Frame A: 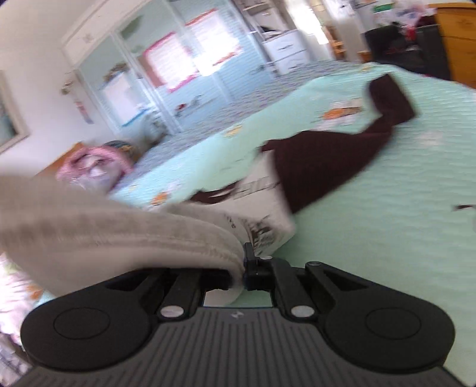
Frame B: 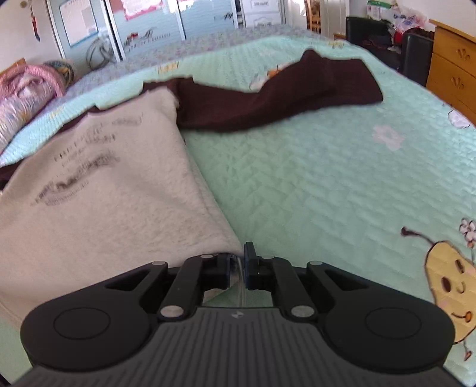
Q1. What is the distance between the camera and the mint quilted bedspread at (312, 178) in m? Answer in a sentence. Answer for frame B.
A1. The estimated depth of the mint quilted bedspread at (312, 178) from the camera is 0.210 m.

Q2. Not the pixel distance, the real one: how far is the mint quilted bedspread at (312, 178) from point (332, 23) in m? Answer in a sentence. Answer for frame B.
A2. The direct distance between the mint quilted bedspread at (312, 178) and point (332, 23) works out to 2.847 m.

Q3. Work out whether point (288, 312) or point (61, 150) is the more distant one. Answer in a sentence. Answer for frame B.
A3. Of the pair point (288, 312) and point (61, 150), the one farther out is point (61, 150).

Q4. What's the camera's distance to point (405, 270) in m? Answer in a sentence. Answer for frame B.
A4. Point (405, 270) lies at roughly 0.130 m from the camera.

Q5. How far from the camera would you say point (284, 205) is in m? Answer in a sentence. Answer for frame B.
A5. Along the camera's viewing axis, point (284, 205) is 0.193 m out.

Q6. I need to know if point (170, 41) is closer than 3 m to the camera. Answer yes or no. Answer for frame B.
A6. Yes.

